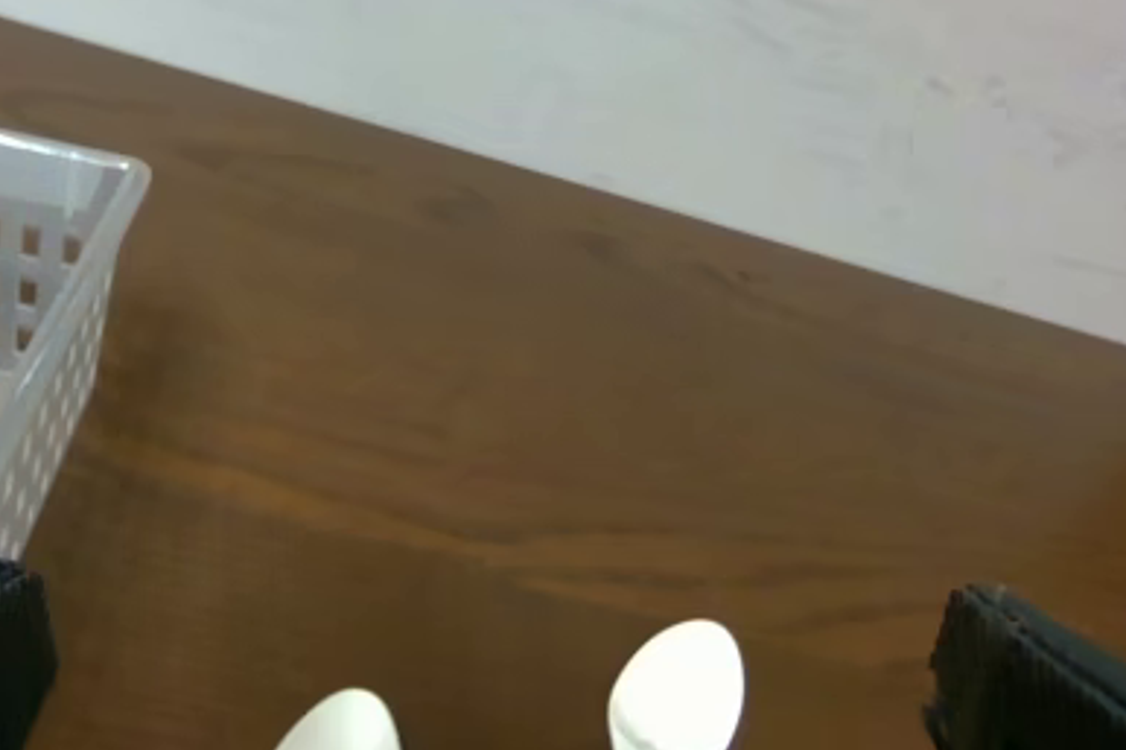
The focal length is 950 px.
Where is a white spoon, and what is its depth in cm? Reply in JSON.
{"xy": [678, 698], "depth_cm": 29.5}
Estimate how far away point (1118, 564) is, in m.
0.444
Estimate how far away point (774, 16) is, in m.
0.566
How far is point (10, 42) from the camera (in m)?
0.567
